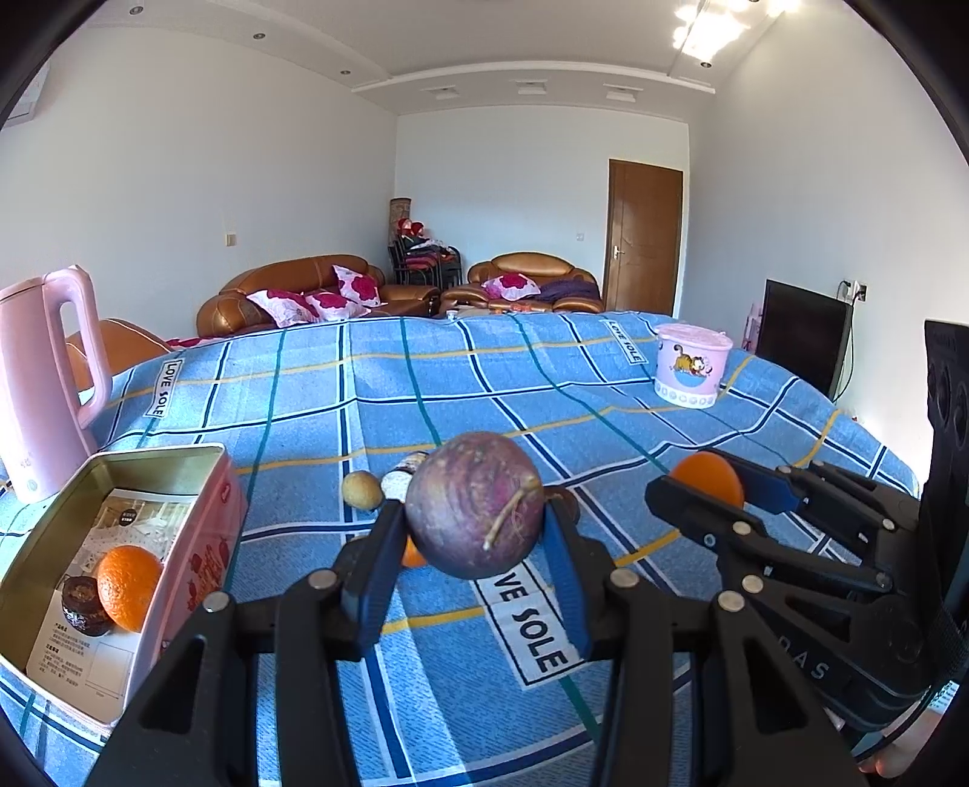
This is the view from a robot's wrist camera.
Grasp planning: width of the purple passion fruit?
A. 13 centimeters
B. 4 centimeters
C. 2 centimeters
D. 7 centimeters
B.

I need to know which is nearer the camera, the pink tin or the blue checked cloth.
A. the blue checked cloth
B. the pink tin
B.

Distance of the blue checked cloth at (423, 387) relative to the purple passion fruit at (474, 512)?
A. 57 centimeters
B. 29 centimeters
B.

